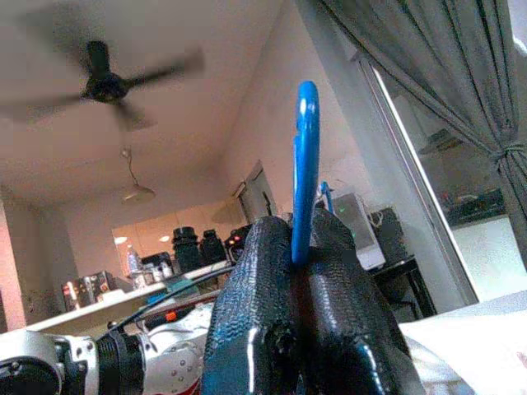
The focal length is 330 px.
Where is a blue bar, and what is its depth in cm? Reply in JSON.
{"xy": [305, 164], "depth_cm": 5.9}
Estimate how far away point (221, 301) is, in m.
0.064
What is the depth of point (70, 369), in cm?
25.9
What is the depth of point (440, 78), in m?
1.426
